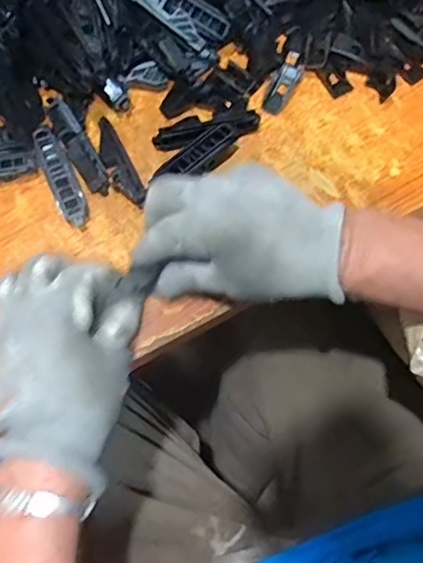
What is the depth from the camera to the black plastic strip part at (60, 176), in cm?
40.2
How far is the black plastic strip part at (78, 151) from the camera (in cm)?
40.8
